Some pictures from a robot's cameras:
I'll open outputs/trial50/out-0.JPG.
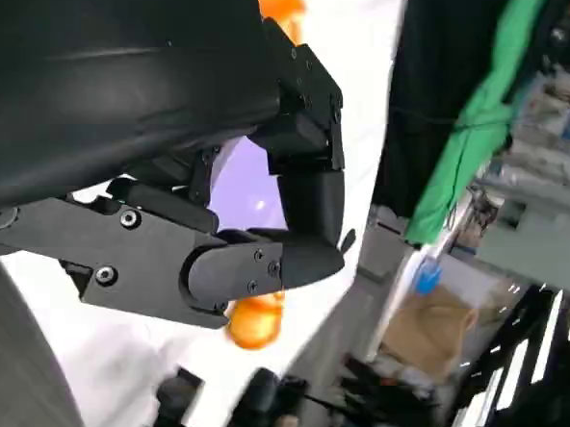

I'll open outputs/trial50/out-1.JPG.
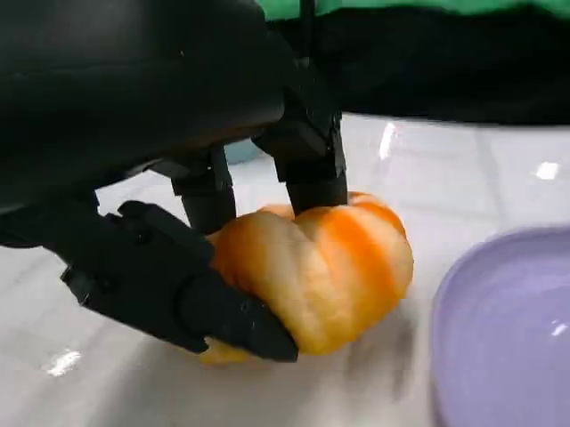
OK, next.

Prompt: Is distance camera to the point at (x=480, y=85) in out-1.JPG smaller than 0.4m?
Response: no

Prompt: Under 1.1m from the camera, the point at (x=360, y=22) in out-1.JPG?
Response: yes

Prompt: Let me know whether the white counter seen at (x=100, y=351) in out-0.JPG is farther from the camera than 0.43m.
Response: no

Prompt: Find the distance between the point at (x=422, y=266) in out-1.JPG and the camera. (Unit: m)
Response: It's about 0.20m away.

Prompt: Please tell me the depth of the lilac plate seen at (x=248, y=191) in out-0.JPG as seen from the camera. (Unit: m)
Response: I'd estimate 0.36m.

